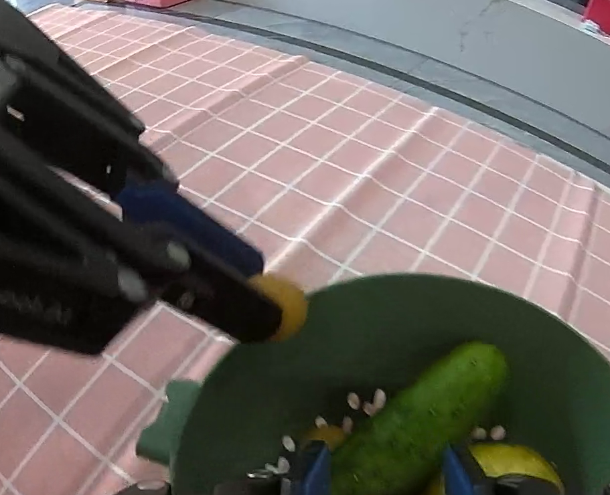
At which pixel can you see the long green cucumber, and how far away, in m?
=> (410, 439), 0.182 metres
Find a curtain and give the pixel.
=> Not in this picture
